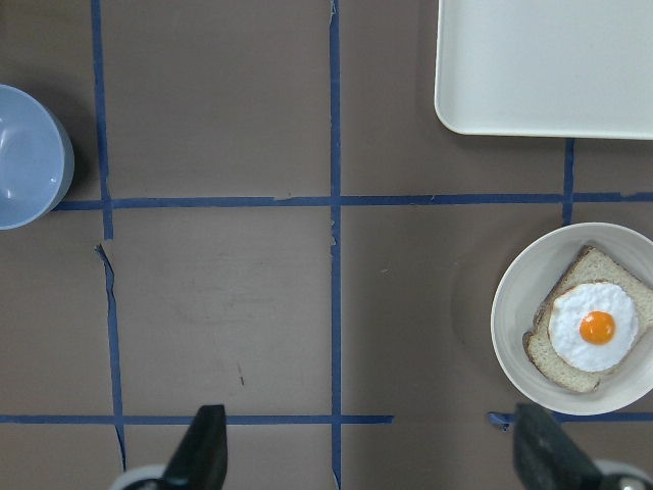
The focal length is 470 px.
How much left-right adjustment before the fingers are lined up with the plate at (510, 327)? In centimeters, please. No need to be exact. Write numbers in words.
right eighteen centimetres
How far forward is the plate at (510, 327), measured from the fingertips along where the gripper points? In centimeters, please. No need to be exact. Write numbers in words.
thirty-three centimetres
